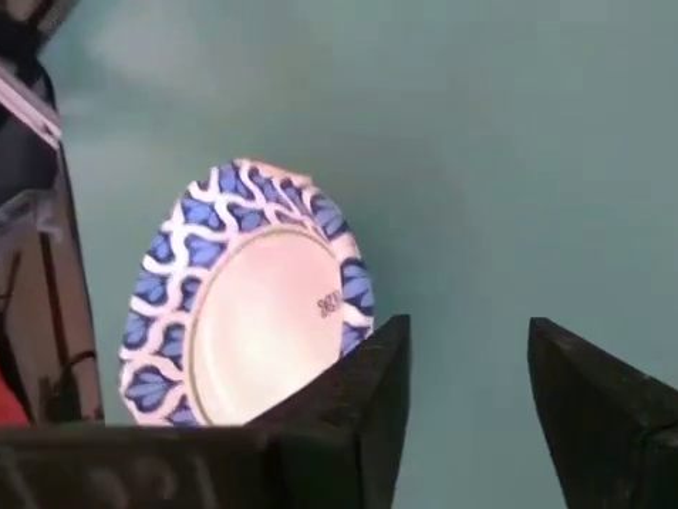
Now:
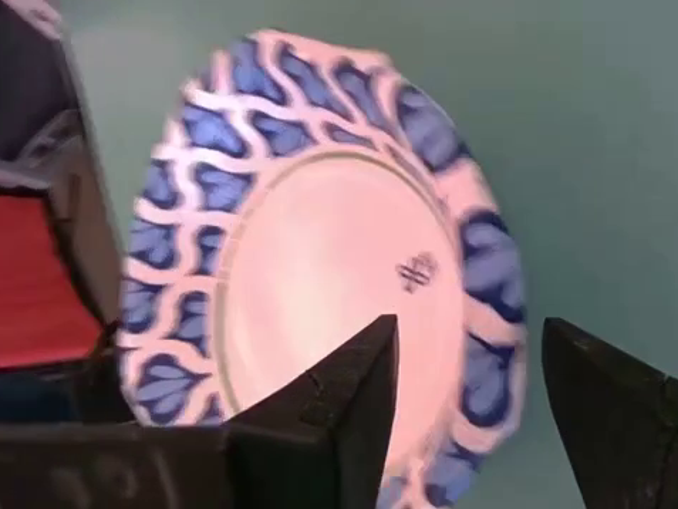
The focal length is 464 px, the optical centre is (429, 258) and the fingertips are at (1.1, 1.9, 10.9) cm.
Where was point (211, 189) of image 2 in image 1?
[196, 252]
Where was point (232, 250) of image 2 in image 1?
[205, 294]
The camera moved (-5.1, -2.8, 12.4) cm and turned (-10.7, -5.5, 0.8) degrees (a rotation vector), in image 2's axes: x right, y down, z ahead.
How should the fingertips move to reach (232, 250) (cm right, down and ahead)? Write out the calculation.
Same point in image 1: (205, 294)
Lens distortion: small
Corrected for the turn = (205, 294) rotated by (10.7, 5.5, -0.8) degrees = (257, 210)
Parallax in y = 210 - 250 = -40 px
Pixels from centre = 210 - 258 = -48 px
Depth = (focal length * move down - pixels from centre * move ahead) / parallax = (464 * (-2.8) - (-48) * 12.4) / (-40) = (-1299.2 - (-595.2)) / (-40) = -704 / (-40) = 17.6 cm
Right of the camera = (x - centre x) * depth / focal length = (232 - 429) * 17.6 / 464 = -7.5 cm
Down from the camera = (y - centre y) * depth / focal length = (250 - 258) * 17.6 / 464 = -0.3 cm
Offset = (right, down, depth) - fingertips = (-7.5, -0.3, 17.6) - (1.1, 1.9, 10.9) = (-8.6, -2.2, 6.7) cm
Between the fingers? no
